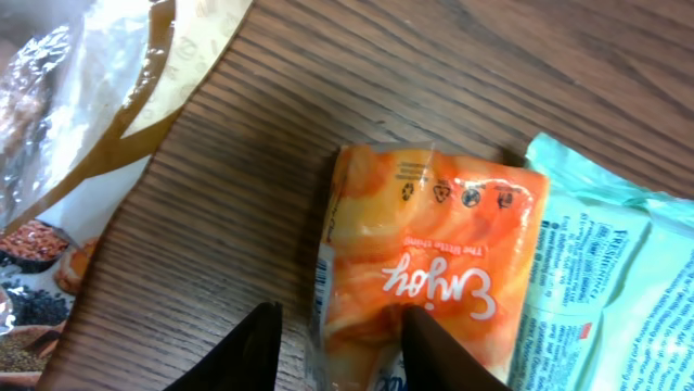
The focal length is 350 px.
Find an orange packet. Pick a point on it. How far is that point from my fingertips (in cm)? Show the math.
Where the fingertips would meet: at (343, 323), depth ≈ 9.5 cm
Orange packet: at (435, 216), depth ≈ 8.4 cm
Ahead = object depth − fingertip depth = 8.4 − 9.5 = -1.1 cm
Right of the fingertips ≈ 2.2 cm
Down from the fingertips ≈ -3.0 cm
Total distance = √(ahead² + right² + down²) = √((-1.1)² + 2.2² + (-3.0)²) = 3.9 cm
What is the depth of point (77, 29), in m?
0.083
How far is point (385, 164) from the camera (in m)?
0.083
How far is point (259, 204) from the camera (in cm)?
10.9
